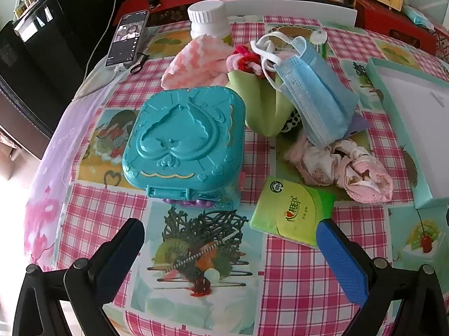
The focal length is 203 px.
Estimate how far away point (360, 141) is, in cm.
18.9
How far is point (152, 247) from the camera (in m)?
0.167
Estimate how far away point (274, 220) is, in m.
0.147
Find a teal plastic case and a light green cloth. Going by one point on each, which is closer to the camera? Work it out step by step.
Teal plastic case: pixel (184, 140), depth ≈ 11.2 cm
Light green cloth: pixel (263, 104), depth ≈ 17.4 cm
Compare the depths: 11.2 < 17.4
Answer: teal plastic case
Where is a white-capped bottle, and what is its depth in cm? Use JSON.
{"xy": [209, 19], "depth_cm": 20.5}
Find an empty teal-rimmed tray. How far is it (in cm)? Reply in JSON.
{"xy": [392, 120], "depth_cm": 18.9}
